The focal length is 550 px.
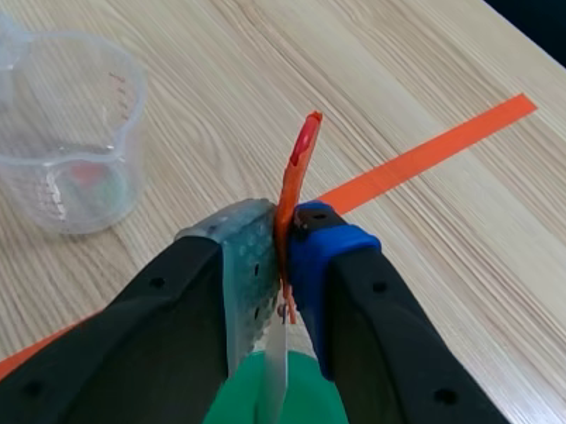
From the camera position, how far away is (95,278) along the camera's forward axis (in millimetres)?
325

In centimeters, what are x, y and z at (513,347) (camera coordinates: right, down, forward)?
(13.7, 8.0, 31.5)

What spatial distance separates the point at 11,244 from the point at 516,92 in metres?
0.382

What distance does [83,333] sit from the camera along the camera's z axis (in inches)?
3.04

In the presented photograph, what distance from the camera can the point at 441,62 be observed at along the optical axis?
17.71 inches

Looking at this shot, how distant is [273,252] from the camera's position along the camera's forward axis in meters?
0.128

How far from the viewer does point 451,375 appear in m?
0.068

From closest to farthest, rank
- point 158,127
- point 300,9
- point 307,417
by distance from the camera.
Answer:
1. point 307,417
2. point 158,127
3. point 300,9

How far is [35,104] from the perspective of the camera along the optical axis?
34.8 centimetres

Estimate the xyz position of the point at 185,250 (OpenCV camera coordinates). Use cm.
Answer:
(-1.7, 0.7, 10.2)

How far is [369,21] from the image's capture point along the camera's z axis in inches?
18.58

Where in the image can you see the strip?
(278, 369)

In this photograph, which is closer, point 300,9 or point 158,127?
point 158,127

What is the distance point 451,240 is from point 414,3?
0.821 ft

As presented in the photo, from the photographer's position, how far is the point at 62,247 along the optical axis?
33.7 centimetres

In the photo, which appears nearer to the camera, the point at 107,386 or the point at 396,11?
the point at 107,386

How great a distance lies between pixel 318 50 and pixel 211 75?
3.57 inches

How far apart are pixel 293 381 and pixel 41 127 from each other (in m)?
0.235

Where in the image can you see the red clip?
(294,175)
